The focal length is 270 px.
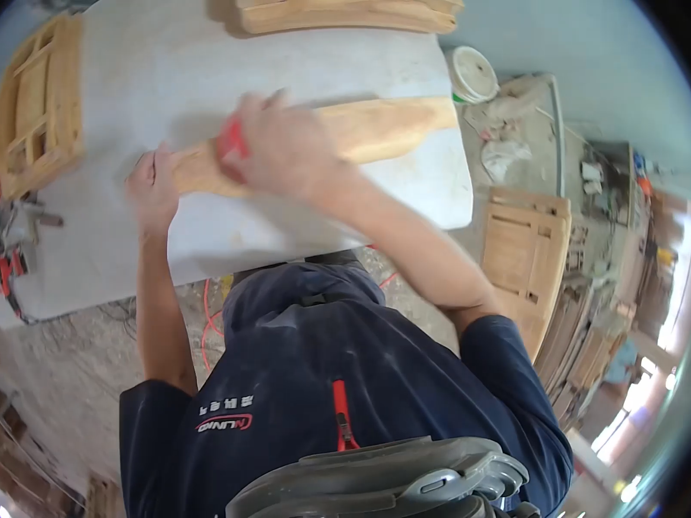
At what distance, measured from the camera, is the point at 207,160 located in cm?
31.8

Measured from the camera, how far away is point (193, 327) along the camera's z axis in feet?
4.074

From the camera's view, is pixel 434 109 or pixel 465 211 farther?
pixel 465 211

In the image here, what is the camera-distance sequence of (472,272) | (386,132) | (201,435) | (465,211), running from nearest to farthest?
(201,435) → (472,272) → (386,132) → (465,211)

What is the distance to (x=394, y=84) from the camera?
0.574 meters

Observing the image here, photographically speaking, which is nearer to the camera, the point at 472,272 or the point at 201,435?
the point at 201,435

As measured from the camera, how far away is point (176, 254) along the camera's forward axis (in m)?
0.519

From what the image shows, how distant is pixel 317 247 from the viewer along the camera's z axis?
657 millimetres

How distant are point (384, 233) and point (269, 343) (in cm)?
15.8

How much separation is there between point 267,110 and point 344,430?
29.1 cm

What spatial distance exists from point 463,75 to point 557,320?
72.13 inches

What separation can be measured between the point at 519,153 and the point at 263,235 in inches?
62.08

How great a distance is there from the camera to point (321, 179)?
9.51 inches

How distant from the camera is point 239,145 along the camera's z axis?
24.8cm

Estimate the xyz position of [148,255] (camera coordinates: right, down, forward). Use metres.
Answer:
(-0.267, -0.007, 0.290)

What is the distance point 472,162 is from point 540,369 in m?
1.722

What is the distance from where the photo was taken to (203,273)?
0.569 meters

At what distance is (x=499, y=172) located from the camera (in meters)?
1.470

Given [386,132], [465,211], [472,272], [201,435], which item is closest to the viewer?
[201,435]

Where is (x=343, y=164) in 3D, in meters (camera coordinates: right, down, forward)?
(-0.001, -0.092, 0.250)

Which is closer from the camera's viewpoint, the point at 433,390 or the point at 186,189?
the point at 433,390

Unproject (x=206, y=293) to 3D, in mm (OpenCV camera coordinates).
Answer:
(-717, 179, 1235)

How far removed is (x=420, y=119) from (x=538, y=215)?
1.323 m
